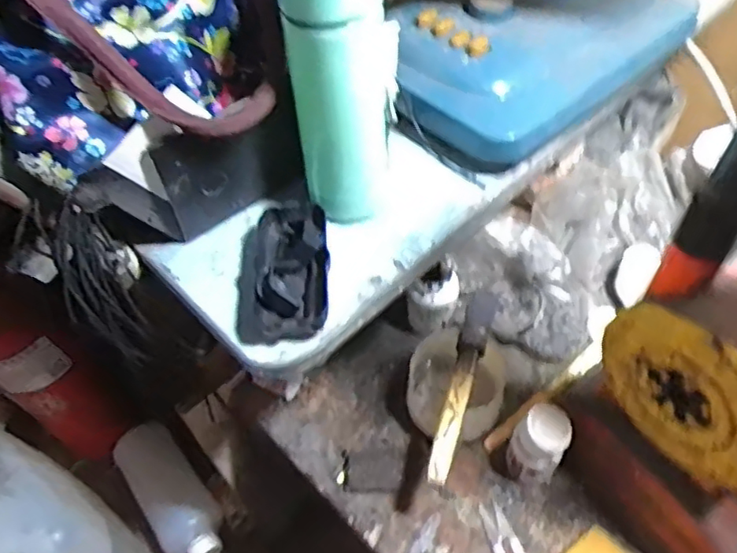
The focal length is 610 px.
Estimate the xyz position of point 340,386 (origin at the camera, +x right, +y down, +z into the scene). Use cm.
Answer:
(-2.8, 10.8, 59.8)

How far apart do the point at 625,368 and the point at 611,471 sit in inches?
4.69

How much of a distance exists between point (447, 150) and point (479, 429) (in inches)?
9.90

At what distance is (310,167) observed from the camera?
468 mm

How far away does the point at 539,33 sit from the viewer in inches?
20.47

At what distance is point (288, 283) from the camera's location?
1.430ft

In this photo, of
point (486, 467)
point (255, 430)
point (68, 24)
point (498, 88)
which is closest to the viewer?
point (68, 24)

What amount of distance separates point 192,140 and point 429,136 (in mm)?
207

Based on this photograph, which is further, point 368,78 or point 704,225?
point 368,78

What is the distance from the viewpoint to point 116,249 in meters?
0.465

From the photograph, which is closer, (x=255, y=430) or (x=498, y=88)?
(x=498, y=88)

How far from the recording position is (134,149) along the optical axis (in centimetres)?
38.7

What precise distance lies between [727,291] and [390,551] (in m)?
0.330

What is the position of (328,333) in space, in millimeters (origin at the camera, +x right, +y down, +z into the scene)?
(-27, 39, 416)

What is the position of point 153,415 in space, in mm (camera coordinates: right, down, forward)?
(-333, 216, 939)

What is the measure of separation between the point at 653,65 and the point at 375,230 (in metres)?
0.304

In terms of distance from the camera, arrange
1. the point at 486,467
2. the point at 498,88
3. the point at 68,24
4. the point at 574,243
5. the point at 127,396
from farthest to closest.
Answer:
the point at 127,396, the point at 574,243, the point at 486,467, the point at 498,88, the point at 68,24

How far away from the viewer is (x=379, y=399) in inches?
23.26

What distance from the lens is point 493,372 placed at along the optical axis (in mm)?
551

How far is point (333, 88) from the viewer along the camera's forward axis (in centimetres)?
40.5

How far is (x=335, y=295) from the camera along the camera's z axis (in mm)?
427

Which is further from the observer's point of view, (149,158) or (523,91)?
(523,91)

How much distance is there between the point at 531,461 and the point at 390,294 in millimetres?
192
